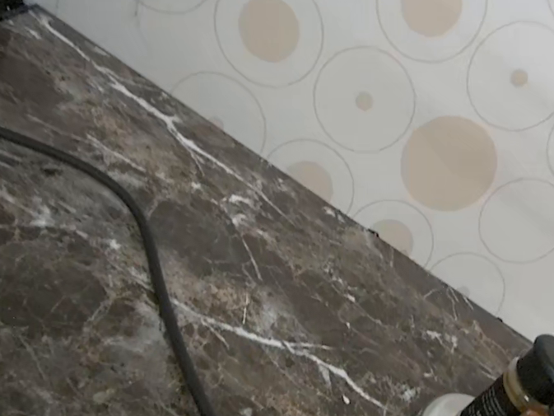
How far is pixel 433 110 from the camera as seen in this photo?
55.8 cm

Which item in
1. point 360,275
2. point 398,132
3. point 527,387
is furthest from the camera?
point 398,132

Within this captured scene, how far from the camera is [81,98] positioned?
501 mm

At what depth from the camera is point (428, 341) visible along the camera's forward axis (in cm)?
50.5

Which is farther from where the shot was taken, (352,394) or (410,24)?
(410,24)

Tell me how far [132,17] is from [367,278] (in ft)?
1.070

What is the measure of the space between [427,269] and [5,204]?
1.420 ft

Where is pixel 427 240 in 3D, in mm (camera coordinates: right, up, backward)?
(180, -37, -628)

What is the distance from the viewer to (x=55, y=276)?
0.366 metres

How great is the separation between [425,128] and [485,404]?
0.293 metres

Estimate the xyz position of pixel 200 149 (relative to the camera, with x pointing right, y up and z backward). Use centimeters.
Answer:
(-6.2, 4.8, -53.6)

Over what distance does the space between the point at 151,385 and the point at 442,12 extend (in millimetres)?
393

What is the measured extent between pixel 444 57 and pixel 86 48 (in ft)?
1.084

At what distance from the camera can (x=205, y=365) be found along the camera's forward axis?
0.369 metres

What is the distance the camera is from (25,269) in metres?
0.360

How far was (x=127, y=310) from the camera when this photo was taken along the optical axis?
0.371m

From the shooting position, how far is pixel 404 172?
0.595 metres

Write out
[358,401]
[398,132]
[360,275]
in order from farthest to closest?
[398,132], [360,275], [358,401]

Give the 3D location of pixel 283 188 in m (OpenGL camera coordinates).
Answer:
(0.012, 0.017, -0.559)

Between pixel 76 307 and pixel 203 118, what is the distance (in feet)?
0.869

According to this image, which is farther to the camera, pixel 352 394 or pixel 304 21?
pixel 304 21

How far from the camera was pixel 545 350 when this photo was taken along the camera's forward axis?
33.1cm
